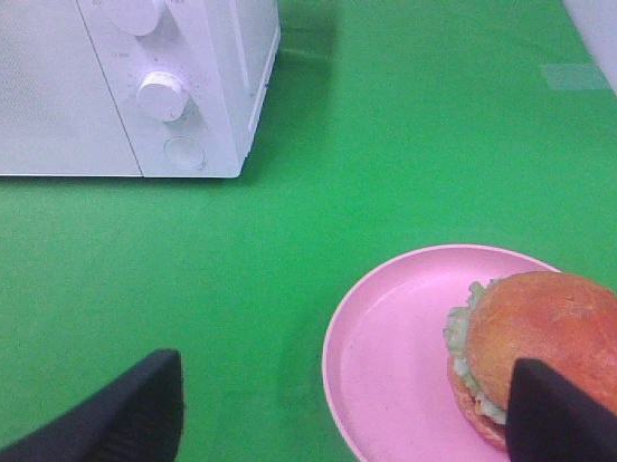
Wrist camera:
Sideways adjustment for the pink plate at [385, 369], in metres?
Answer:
Seen from the wrist camera, the pink plate at [385, 369] is offset from the fingertips by 0.028 m to the right.
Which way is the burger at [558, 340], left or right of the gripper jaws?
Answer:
Measured against the claw, the burger at [558, 340] lies right.
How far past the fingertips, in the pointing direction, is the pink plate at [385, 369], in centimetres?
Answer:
The forward distance from the fingertips along the gripper's pointing direction to the pink plate at [385, 369] is 23.2 cm.
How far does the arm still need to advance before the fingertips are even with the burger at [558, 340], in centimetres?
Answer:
Along the tool axis, the burger at [558, 340] sits beyond the tool tip by 14.5 cm.
